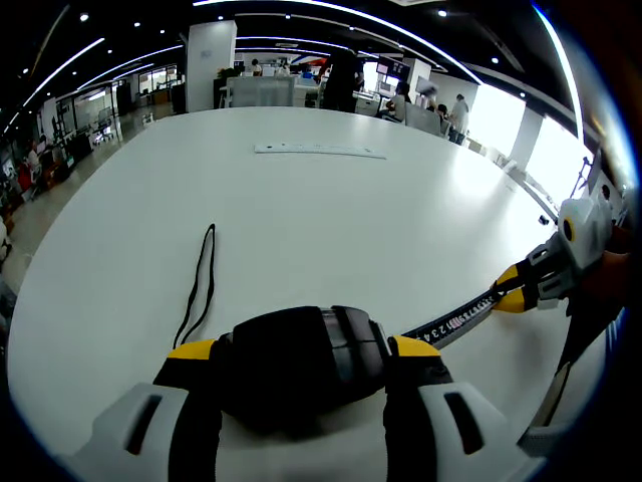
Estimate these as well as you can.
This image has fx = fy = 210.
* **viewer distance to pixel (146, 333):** 12.2 centimetres
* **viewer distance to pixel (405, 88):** 223.7 centimetres
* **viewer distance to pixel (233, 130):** 47.9 centimetres
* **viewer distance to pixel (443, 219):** 30.0 centimetres
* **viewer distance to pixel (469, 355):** 14.1 centimetres
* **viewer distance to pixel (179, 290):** 15.6 centimetres
